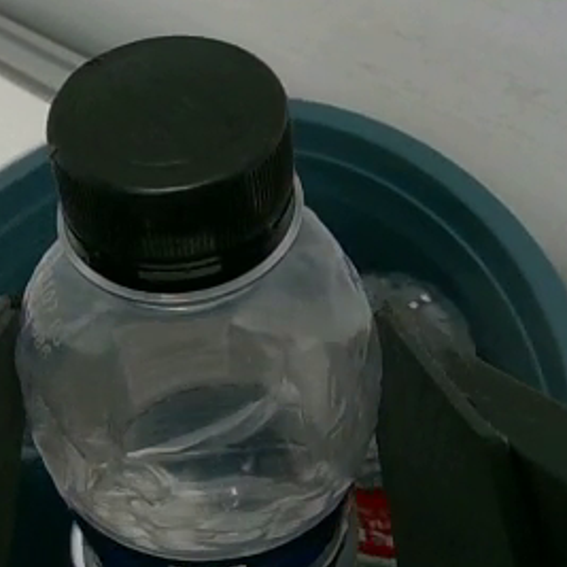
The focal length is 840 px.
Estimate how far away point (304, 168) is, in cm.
29.3
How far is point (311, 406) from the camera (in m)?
0.12
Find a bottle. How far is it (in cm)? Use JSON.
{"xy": [196, 353], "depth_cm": 11.2}
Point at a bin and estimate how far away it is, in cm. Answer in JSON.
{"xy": [400, 204], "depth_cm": 27.2}
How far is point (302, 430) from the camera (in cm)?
12.0
